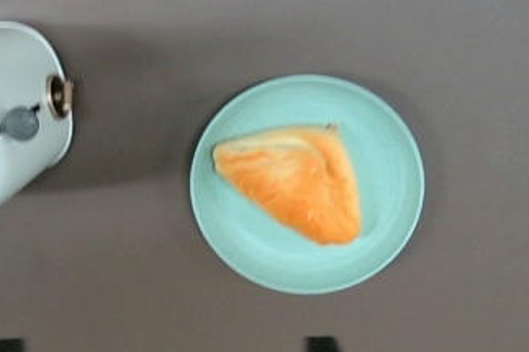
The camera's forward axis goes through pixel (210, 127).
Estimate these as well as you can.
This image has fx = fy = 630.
**Suppose the fingertips of the gripper sit at the origin. Along the camera axes, x forward, y right, z up, where is the small grey knob, in cm?**
(27.5, -12.0, 5.5)

